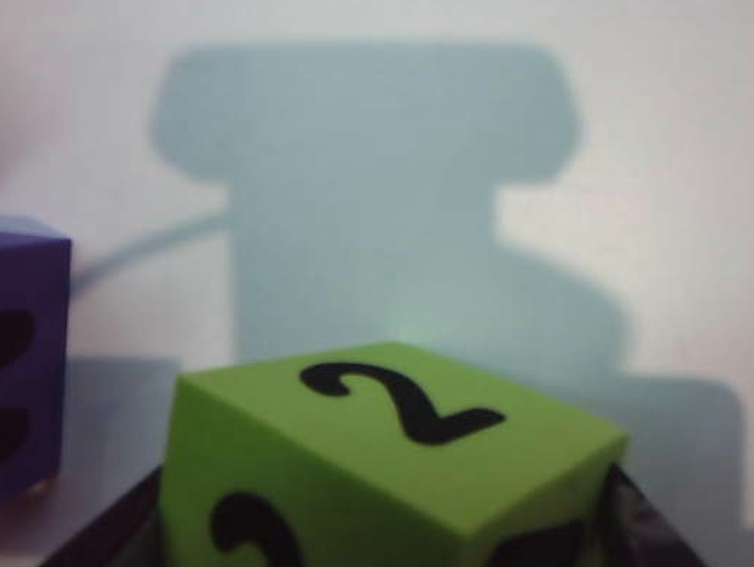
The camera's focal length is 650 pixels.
Are my finger tips less than 0.06 meters off from the green block near (389, 456)?
(A) No (B) Yes
(B) Yes
